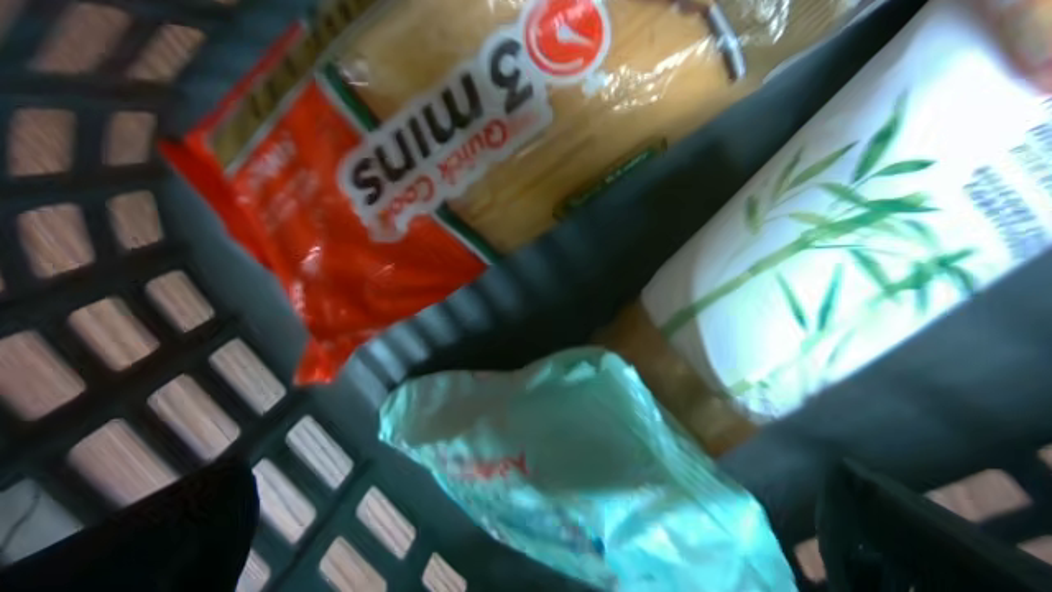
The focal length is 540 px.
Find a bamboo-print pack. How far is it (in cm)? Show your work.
Location: (839, 247)
Edges: (785, 144), (946, 311)
Apparent size = √((946 − 785)² + (311 − 144)²) = 232 px
Actual size ≈ 5.4 cm
Distance = focal length × actual size ÷ apparent size = 540 × 5.4 ÷ 232 = 12.6 cm
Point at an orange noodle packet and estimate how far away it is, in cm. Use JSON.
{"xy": [411, 148], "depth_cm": 12.7}
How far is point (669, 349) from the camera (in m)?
0.141
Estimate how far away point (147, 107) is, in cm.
14.9
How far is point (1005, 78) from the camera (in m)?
0.108
